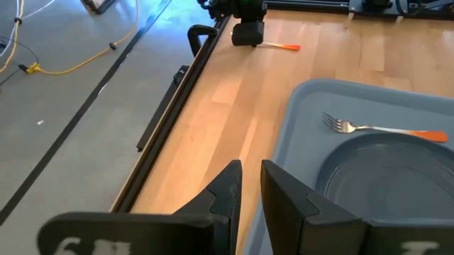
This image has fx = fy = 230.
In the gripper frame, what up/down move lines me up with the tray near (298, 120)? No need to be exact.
3 in down

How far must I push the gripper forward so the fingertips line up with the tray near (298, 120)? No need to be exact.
roughly 13 in

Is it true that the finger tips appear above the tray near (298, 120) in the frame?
no

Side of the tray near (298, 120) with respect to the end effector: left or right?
right

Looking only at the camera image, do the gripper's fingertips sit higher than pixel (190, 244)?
yes

